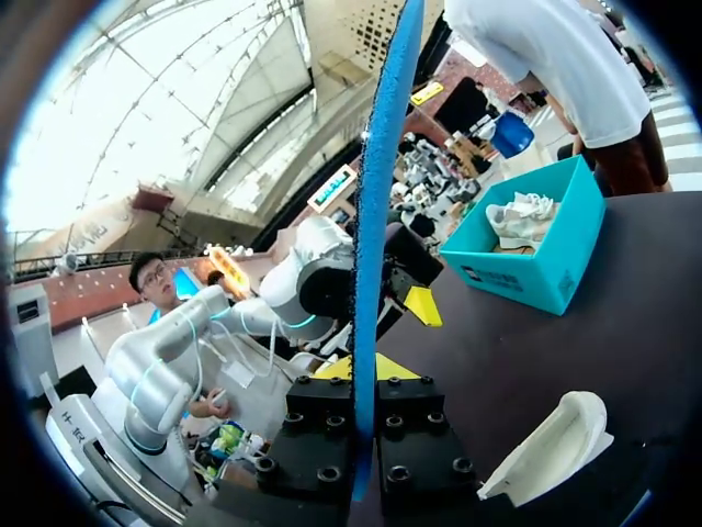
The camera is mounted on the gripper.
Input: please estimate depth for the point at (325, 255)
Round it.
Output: The point at (325, 255) sits about 1 ft away.
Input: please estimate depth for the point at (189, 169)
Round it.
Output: The point at (189, 169) sits about 13 ft away.
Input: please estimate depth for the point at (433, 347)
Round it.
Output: The point at (433, 347) sits about 2 ft away.
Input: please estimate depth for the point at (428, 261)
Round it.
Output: The point at (428, 261) sits about 6 ft away.
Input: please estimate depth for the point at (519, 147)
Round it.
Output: The point at (519, 147) sits about 7 ft away.
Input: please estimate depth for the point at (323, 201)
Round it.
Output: The point at (323, 201) sits about 24 ft away.
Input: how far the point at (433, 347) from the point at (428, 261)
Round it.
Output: About 4 ft, straight-line.
